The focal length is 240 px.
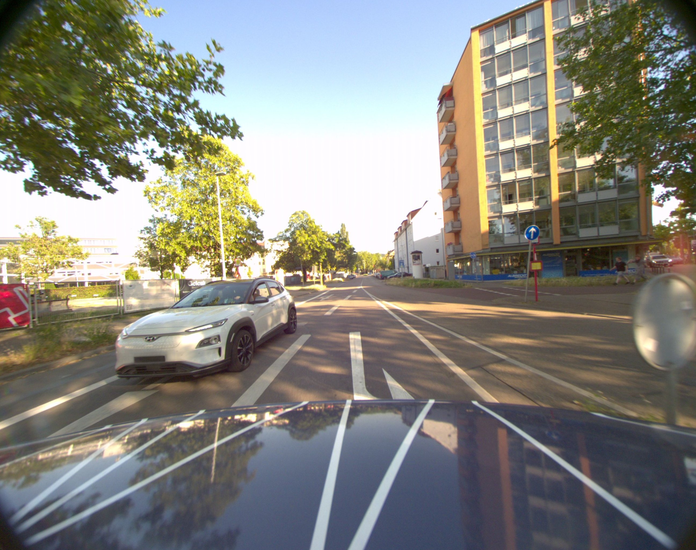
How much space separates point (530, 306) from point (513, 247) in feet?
45.0

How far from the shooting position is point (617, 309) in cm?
841

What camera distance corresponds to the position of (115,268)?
76.6m

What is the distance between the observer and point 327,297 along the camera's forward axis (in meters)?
19.0

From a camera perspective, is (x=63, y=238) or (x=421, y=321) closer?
(x=421, y=321)

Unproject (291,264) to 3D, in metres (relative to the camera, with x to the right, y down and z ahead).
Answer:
(-10.88, -2.39, 46.05)

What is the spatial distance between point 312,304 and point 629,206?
25.3 m

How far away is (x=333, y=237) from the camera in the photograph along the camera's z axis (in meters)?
32.0

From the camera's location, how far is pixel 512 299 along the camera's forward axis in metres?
12.5

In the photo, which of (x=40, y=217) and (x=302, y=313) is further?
(x=40, y=217)

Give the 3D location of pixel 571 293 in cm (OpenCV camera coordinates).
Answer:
(1204, 83, 1326)

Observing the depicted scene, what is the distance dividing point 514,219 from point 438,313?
18723 millimetres

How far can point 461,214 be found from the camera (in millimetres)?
27920

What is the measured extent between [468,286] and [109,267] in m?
102

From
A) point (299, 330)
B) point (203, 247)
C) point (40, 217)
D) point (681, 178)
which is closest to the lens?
point (299, 330)

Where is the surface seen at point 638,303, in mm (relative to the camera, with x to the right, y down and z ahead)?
(10781, 974, 9114)

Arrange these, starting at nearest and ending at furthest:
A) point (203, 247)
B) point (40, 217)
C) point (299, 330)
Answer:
1. point (299, 330)
2. point (203, 247)
3. point (40, 217)

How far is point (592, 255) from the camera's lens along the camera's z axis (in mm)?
25816

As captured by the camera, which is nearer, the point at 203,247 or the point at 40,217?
the point at 203,247

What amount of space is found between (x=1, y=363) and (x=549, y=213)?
99.4 feet

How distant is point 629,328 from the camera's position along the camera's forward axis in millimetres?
6154

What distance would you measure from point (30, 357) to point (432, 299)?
1449 cm

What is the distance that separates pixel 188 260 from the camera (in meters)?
20.2
